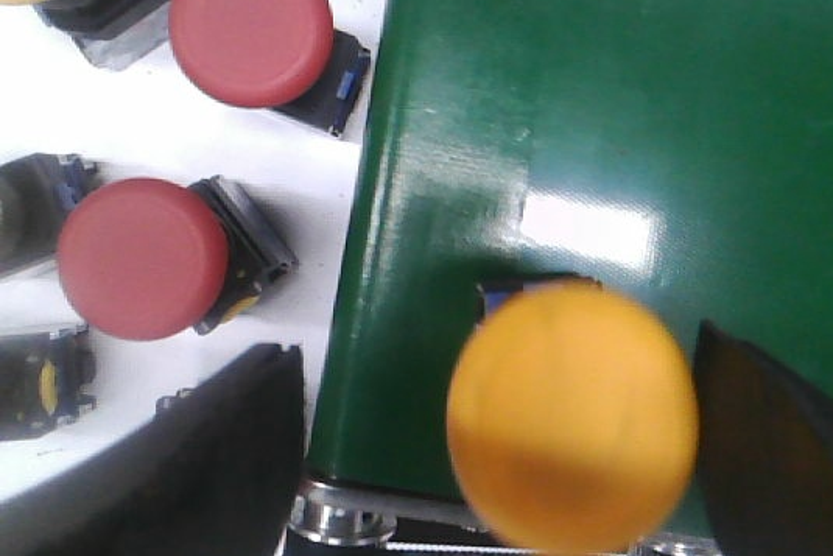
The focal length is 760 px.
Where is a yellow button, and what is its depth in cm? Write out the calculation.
Position in the image: (572, 416)
Edges: (545, 288), (597, 551)
Size in pixels = sqrt((597 - 545)**2 + (551 - 288)**2) = 268 px
Actual size ~ 4.0 cm
Depth = focal length * actual size / size in pixels = 760 * 4.0 / 268 = 11.3 cm
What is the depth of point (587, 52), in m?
0.19
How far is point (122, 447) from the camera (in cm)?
8.0
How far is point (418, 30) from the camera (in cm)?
18.9
